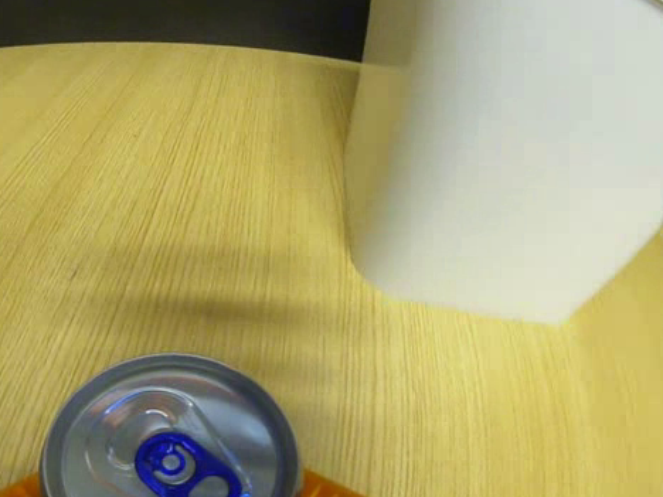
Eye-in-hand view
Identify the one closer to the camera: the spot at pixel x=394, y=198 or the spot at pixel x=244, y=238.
The spot at pixel x=394, y=198

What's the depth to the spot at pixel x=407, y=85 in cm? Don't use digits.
Twenty-two centimetres

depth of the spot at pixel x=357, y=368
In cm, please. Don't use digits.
Twenty-six centimetres

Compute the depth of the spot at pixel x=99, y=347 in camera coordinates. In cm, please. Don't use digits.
Twenty-three centimetres

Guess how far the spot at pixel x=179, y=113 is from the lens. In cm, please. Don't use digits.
Forty-one centimetres

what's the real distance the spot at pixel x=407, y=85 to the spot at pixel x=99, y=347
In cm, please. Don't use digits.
Twenty-four centimetres

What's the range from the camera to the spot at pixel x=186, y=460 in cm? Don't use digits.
Ten centimetres

